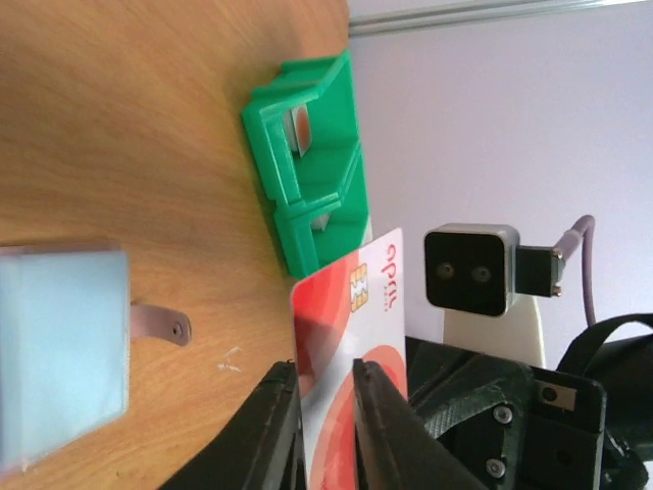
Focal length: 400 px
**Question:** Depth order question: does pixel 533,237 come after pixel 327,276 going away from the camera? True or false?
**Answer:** True

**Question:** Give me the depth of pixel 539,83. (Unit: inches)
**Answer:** 28.2

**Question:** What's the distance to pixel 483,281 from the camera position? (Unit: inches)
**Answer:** 7.4

